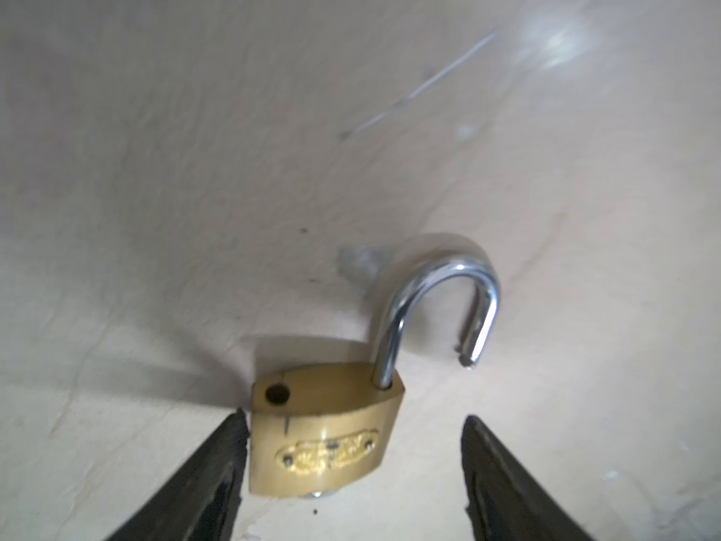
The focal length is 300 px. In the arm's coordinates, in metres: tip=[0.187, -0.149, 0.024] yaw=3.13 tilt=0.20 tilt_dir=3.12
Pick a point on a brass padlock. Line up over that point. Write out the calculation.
Brass padlock: pixel (327, 436)
Going straight down, the gripper lands at: (352, 436)
Error right in the picture ≈ -0.008 m
Error up in the picture ≈ 0.005 m
Picture right, in the arm's axes = (cos(yaw), sin(yaw)) = (cos(3.13), sin(3.13)) = (-1.000, 0.012)
Picture up, in the arm's axes = (-sin(yaw), cos(yaw)) = (-0.012, -1.000)
Move = error right × picture right + error up × picture up = -0.008 × (-1.000, 0.012) + 0.005 × (-0.012, -1.000) = (0.008, -0.005) m
Goal = tip + move = (0.187, -0.149) + (0.008, -0.005) = (0.195, -0.154) m
Distance to move = √(0.008² + (-0.005)²) = 0.009 m
Lined up to begin with (within 0.02 m)? 0.009 < 0.02, so yes
